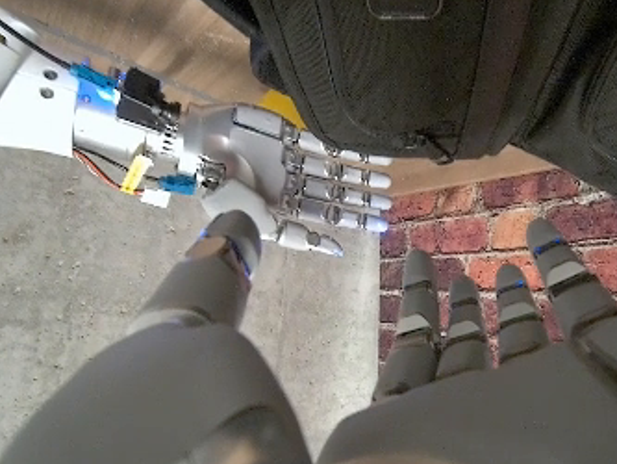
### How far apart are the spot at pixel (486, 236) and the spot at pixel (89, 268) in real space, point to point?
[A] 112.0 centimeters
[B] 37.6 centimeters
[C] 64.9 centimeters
C

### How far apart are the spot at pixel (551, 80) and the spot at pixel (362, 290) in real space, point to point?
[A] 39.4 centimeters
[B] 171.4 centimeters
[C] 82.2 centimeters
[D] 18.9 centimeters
C

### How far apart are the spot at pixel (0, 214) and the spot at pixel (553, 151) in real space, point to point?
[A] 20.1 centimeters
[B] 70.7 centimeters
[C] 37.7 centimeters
B

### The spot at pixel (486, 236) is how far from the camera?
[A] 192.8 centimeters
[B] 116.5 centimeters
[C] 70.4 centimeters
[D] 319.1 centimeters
C

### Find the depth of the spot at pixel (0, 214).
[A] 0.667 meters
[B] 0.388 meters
A

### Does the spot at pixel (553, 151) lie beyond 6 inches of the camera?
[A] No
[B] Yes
B

